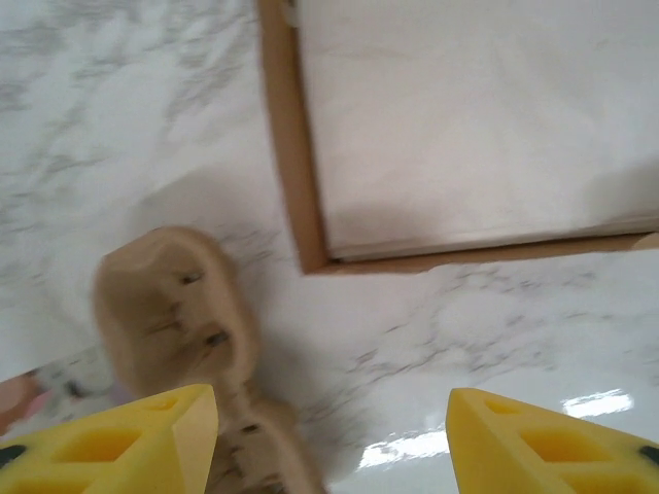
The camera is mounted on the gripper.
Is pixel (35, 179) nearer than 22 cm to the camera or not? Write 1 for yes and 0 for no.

0

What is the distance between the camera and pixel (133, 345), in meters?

About 0.255 m.

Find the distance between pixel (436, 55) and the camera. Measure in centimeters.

Approximately 20.5 cm.

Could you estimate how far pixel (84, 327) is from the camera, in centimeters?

33.0 cm from the camera.

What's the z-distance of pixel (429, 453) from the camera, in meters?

0.248 m from the camera.

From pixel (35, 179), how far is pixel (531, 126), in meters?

Around 0.366 m, point to point.

